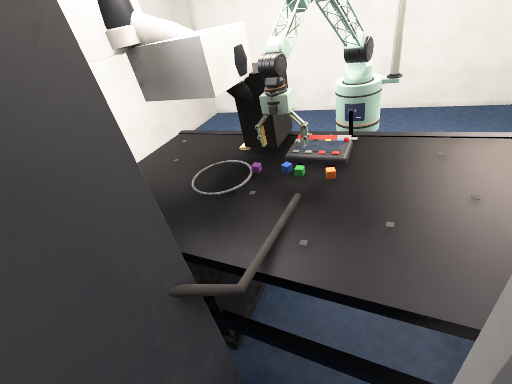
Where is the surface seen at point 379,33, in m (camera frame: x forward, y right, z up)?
(3.374, 1.537, 1.973)

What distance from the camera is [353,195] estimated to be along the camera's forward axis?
1057mm

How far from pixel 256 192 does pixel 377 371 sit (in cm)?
84.2

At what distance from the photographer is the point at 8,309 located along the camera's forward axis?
1.049 ft

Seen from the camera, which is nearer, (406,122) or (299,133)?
(299,133)

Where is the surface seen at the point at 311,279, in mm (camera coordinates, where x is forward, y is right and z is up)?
(783, 160, -253)

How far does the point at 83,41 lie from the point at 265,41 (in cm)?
355.7

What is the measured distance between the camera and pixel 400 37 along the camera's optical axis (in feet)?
5.09

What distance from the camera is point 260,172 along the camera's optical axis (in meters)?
1.33

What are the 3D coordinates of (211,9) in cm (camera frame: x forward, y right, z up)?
(404.9, -66.5, 272.7)

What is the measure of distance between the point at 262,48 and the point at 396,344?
402.9 centimetres

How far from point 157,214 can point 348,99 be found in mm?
1585

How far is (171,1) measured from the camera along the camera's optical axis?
383.8 centimetres

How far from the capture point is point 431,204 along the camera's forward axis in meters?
0.94

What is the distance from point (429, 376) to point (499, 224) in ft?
2.82

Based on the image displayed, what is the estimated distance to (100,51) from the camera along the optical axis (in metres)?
1.01

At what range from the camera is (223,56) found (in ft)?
3.60

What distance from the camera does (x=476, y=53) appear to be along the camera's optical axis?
3.11 metres

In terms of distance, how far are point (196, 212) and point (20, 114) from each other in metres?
0.86

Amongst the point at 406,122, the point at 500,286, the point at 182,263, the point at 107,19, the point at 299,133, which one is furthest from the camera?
the point at 406,122

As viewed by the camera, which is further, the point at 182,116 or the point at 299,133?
the point at 182,116

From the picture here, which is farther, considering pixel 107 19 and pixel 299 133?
pixel 299 133

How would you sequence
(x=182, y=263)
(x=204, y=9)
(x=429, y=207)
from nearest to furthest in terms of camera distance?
(x=182, y=263)
(x=429, y=207)
(x=204, y=9)
